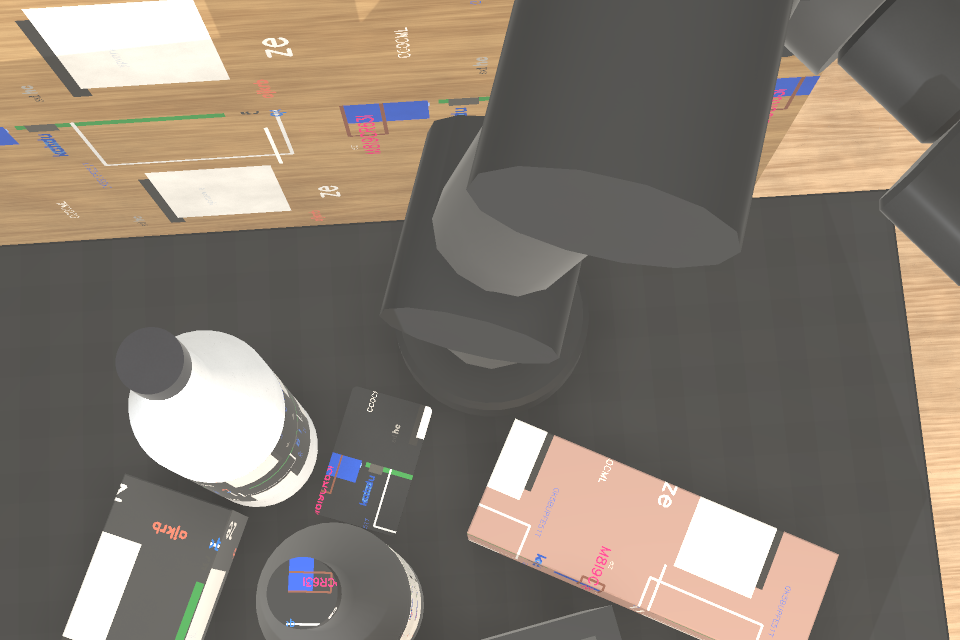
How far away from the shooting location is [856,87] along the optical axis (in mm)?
1734

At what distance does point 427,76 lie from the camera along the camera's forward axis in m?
1.094

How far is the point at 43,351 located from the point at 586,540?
0.378m

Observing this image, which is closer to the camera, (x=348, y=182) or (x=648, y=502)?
(x=648, y=502)

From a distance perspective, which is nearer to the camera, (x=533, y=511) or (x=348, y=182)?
(x=533, y=511)

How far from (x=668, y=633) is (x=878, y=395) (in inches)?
8.10

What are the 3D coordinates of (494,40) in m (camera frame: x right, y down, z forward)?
(0.011, -0.205, 1.035)

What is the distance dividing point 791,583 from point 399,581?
25.1 centimetres

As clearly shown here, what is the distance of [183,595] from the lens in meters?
0.834

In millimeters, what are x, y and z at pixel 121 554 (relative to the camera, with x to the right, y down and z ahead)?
(-213, 139, 839)

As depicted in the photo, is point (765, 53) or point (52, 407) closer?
point (765, 53)

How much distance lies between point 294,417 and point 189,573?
121mm

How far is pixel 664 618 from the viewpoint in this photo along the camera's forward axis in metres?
0.827

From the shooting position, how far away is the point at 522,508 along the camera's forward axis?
831 mm

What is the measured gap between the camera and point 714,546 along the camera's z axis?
2.707ft

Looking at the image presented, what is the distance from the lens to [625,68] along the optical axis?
44.0 cm

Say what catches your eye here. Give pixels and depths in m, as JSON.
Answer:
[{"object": "box", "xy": [648, 543], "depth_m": 0.826}]

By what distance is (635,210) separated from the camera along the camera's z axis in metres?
0.458
